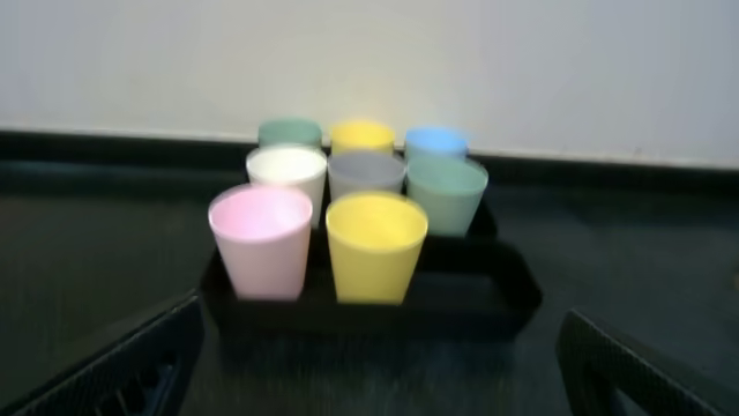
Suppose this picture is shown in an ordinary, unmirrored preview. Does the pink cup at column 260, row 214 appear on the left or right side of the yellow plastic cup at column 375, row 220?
left
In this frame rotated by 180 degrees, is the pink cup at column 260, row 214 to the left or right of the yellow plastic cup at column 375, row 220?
right
